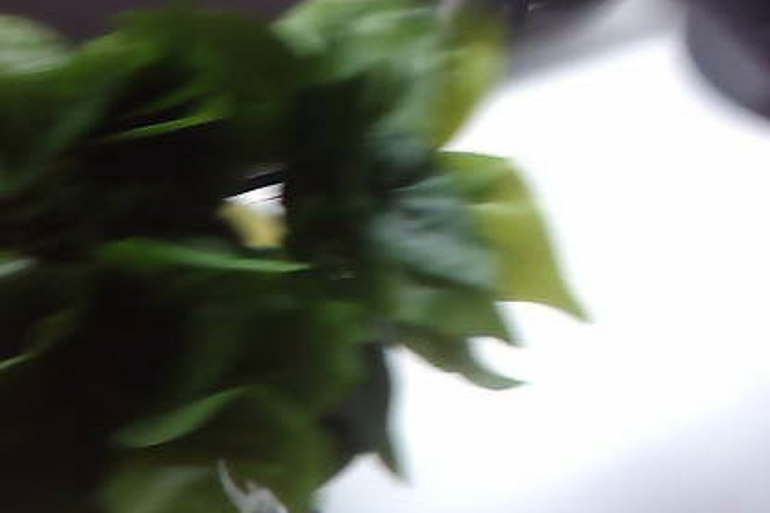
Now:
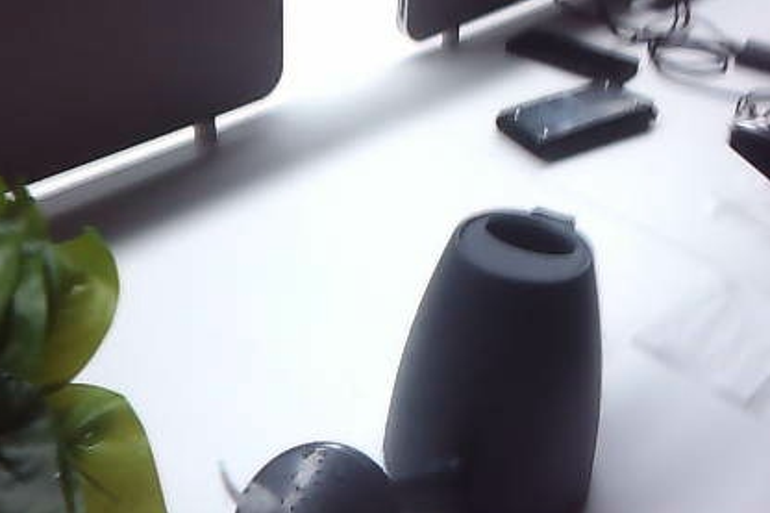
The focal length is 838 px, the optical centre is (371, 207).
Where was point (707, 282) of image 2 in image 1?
out of view
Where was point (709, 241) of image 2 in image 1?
out of view
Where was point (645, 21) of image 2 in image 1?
out of view
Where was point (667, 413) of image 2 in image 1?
out of view
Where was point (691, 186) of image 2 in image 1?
out of view
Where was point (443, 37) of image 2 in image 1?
out of view
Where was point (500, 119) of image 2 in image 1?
out of view
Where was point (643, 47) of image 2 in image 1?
out of view
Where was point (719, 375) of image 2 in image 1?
out of view
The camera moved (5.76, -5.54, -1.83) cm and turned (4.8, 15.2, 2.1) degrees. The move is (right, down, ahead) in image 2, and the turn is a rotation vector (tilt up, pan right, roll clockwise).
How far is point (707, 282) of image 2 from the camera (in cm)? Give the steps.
Match in image 1: out of view, so can't triangulate
Estimated depth: about 72.4 cm
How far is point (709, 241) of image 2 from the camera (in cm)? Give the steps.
Match in image 1: out of view, so can't triangulate
Estimated depth: about 77.5 cm
